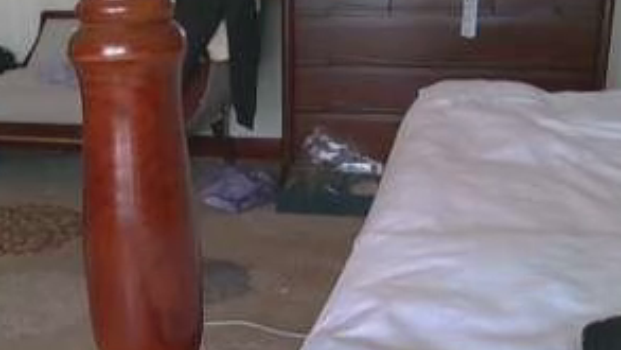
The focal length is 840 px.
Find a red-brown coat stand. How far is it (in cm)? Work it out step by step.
Position in the image: (136, 134)
Edges: (85, 125), (180, 118)
Size in the image = sqrt((180 - 85)**2 + (125 - 118)**2) = 95 px
True size ~ 7.3 cm
Depth = focal length * true size / size in the image = 840 * 7.3 / 95 = 64.5 cm
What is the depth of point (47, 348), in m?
1.996
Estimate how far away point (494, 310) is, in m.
0.637
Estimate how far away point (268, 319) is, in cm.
214.4
